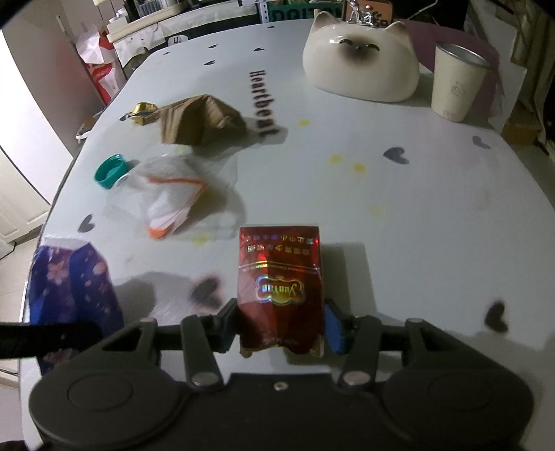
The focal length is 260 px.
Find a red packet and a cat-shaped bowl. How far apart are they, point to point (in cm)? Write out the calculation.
Red packet: pixel (280, 298), depth ≈ 13.2 cm
Cat-shaped bowl: pixel (349, 60), depth ≈ 26.6 cm
Difference in the image plane ≈ 27.7 cm
Depth difference = 26.6 - 13.2 = 13.4 cm
Total distance = sqrt(difference in the image plane^2 + depth difference^2) = sqrt(27.7^2 + 13.4^2) = 30.8 cm
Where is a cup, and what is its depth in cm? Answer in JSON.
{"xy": [461, 69], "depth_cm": 20.6}
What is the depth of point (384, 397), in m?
0.047
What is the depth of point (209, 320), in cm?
10.4
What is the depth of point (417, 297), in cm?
17.3
